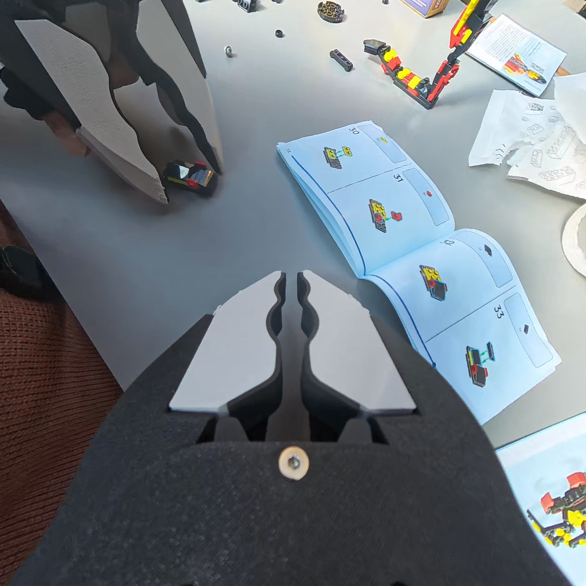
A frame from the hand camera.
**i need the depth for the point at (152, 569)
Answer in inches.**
The point at (152, 569) sits about 1.5 in away.

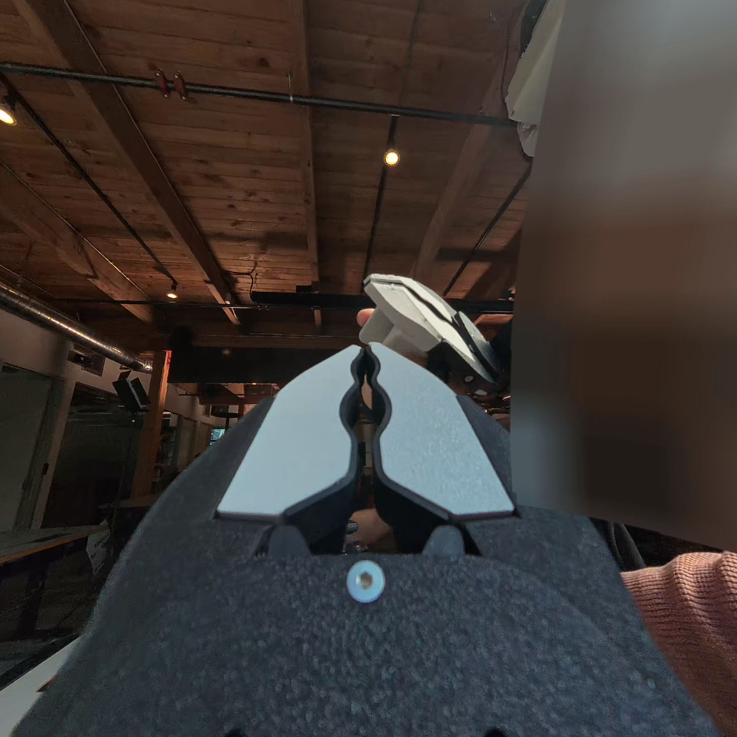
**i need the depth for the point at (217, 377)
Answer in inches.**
The point at (217, 377) sits about 194.5 in away.

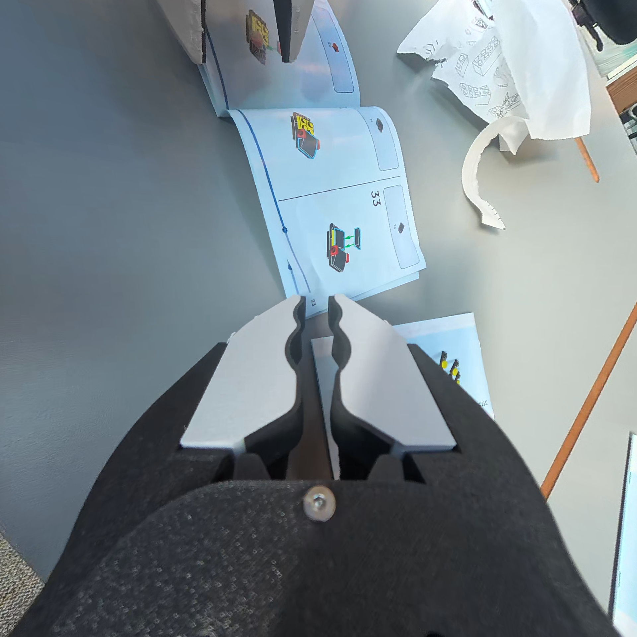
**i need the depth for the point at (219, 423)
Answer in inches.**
The point at (219, 423) sits about 2.6 in away.

